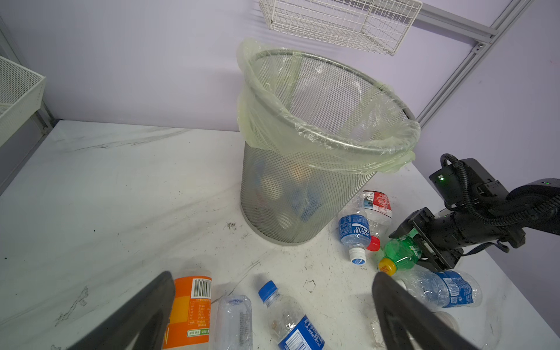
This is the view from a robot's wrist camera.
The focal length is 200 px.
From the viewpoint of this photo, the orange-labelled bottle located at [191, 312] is 26.5 centimeters away.
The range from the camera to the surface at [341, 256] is 43.8 centimeters.
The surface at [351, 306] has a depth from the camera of 37.4 centimeters.
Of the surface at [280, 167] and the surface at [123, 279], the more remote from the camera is the surface at [123, 279].
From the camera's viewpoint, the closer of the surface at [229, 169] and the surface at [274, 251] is the surface at [274, 251].
